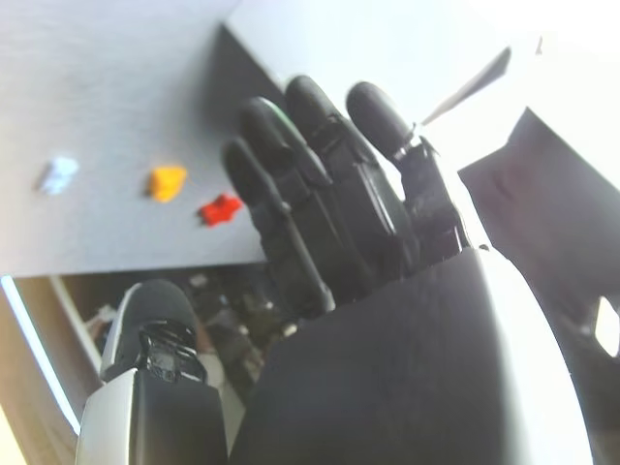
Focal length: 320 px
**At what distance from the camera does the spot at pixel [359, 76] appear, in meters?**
~0.206 m

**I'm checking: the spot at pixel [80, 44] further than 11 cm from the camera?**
yes

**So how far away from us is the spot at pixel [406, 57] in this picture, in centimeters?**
~19.6 cm

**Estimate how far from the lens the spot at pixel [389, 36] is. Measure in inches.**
~7.9 in

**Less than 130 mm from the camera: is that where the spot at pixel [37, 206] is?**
no

